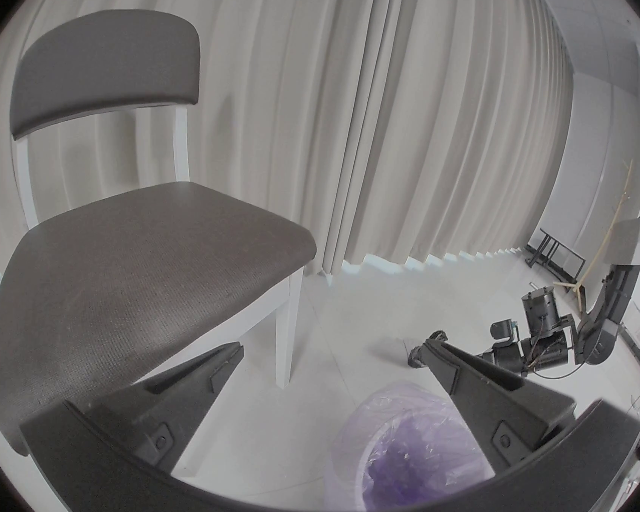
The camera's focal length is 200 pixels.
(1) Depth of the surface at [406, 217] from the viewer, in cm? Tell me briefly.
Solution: The depth at the surface at [406, 217] is 88.4 centimetres.
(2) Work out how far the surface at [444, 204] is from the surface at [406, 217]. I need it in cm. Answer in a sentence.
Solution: As the crow flies, the surface at [444, 204] to the surface at [406, 217] is 24.2 centimetres.
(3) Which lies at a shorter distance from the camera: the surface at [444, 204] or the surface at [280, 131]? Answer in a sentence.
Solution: Comparing how far the surface at [444, 204] and the surface at [280, 131] are from the camera, the nearer is the surface at [280, 131].
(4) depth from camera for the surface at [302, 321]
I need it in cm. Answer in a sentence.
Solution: From where the picture was taken, the surface at [302, 321] is about 66.7 centimetres away.
